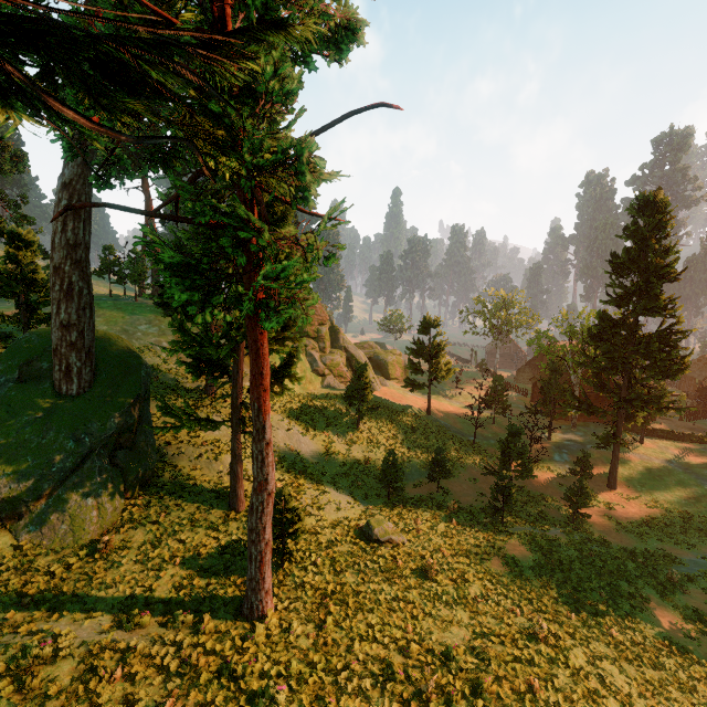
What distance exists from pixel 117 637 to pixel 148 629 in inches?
39.0

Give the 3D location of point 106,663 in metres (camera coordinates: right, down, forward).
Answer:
(-6.42, 8.05, 9.19)

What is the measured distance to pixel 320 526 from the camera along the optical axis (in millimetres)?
18625

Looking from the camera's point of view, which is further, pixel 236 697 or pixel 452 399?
pixel 452 399

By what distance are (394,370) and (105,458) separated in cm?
4328

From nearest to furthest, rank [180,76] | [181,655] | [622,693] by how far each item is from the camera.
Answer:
[180,76] < [181,655] < [622,693]

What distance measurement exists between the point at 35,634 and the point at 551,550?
905 inches

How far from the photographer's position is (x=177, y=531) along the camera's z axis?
49.9ft

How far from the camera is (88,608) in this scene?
36.0 feet

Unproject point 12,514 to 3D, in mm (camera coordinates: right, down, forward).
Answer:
(-12284, 5794, 12742)

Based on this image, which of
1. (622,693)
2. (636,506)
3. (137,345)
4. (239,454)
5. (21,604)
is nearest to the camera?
(21,604)

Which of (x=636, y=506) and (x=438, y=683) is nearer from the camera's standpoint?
(x=438, y=683)

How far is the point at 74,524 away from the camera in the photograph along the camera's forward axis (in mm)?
13336

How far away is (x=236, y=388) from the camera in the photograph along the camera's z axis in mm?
16906

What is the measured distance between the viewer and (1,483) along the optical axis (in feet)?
41.3

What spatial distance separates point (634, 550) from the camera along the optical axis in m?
23.3

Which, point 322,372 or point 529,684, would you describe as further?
point 322,372

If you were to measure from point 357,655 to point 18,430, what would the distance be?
1488 centimetres

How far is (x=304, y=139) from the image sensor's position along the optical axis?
707 centimetres

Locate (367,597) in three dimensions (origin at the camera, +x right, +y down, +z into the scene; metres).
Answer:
(0.54, 9.57, 13.88)

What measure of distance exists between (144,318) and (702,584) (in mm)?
48512

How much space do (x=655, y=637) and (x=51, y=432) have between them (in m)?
27.1

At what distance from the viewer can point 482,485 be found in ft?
97.4
